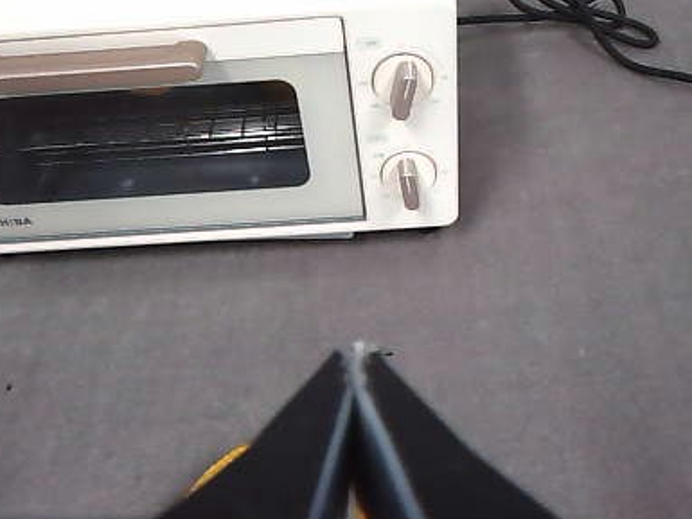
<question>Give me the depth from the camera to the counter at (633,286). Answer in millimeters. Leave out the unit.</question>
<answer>548</answer>
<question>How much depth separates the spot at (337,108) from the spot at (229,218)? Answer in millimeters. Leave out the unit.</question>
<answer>75</answer>
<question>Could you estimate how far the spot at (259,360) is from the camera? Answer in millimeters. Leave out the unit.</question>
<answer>535</answer>
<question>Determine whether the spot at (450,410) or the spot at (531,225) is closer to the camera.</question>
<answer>spot at (450,410)</answer>
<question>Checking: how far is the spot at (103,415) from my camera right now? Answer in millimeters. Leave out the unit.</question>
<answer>517</answer>
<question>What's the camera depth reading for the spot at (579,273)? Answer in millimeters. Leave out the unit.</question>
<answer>560</answer>
